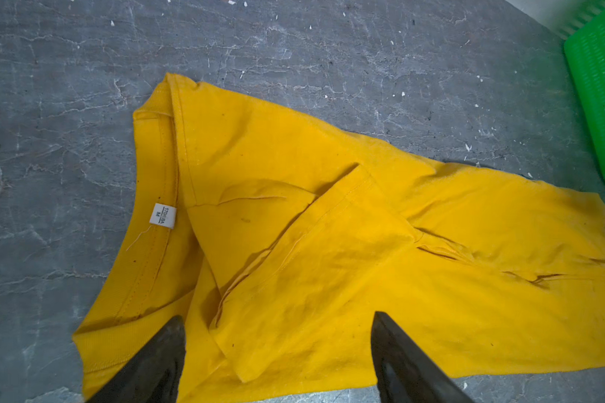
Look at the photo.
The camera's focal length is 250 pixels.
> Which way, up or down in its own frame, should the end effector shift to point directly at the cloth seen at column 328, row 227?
down
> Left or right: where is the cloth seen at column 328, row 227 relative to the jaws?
right
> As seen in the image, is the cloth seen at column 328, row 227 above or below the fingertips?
above
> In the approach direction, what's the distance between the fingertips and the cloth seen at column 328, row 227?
11.4 centimeters
